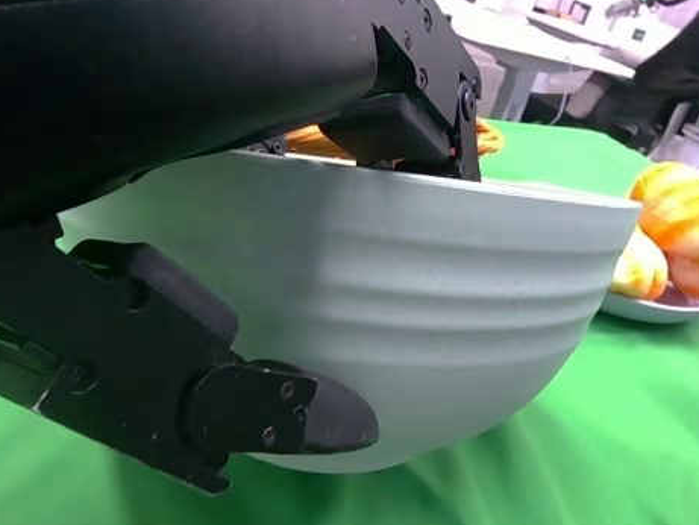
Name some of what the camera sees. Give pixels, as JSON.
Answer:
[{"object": "bowl", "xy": [411, 287]}]

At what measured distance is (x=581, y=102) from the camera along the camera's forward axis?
194.0cm

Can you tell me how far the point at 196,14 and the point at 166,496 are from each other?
188 millimetres

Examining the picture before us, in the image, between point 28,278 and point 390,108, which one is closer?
point 28,278

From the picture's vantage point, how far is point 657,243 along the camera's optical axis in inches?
16.55

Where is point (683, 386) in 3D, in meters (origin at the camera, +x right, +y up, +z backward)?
(0.208, -0.077, -0.358)

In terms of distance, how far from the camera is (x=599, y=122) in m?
1.96

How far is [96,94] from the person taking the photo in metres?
0.07

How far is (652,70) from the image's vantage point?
6.216 feet

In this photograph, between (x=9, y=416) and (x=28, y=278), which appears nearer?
(x=28, y=278)

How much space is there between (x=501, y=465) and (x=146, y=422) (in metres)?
0.21

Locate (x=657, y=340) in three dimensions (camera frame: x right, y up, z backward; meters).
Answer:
(0.214, -0.054, -0.400)

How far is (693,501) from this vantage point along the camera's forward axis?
27.3cm

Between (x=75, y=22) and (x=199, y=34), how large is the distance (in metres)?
0.01

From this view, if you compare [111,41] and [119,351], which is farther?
[119,351]

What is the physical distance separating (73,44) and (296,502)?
0.20 m

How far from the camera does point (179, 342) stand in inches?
4.11

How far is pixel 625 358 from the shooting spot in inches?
14.55
